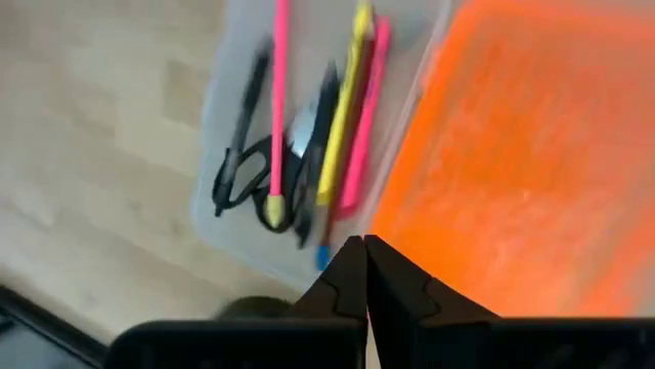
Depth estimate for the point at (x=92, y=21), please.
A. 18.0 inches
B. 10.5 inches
B.
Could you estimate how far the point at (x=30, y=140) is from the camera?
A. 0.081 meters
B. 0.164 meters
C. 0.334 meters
C.
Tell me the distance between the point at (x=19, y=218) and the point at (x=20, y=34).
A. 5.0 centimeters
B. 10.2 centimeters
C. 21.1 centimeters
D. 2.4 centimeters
C.
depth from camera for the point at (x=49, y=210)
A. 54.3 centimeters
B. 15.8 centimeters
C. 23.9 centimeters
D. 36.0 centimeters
D.
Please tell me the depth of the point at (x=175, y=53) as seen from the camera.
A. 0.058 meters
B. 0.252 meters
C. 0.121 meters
B.
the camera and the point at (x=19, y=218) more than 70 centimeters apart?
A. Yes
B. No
B.
